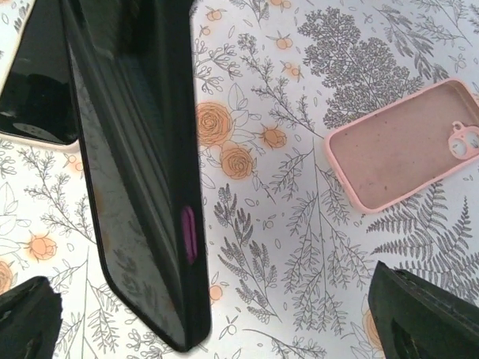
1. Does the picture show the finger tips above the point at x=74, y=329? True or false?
True.
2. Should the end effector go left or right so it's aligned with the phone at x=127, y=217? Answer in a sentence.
With the gripper as reference, the phone at x=127, y=217 sits to the left.
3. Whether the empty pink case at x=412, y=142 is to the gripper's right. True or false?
true
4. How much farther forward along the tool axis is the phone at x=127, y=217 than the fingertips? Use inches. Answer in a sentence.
Depth-wise, along the approach, the phone at x=127, y=217 lies in front of the fingers by 1.3 inches.
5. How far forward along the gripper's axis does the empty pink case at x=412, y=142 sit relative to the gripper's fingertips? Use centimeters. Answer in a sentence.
For the fingertips to be even with the empty pink case at x=412, y=142, the arm must advance 21.1 centimeters.
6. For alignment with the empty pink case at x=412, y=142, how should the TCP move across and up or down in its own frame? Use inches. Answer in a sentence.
In gripper coordinates, pointing the fingers straight at the empty pink case at x=412, y=142 calls for a shift of 6.5 inches right and 1.2 inches down.
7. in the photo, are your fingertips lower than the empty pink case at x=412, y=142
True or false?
True.
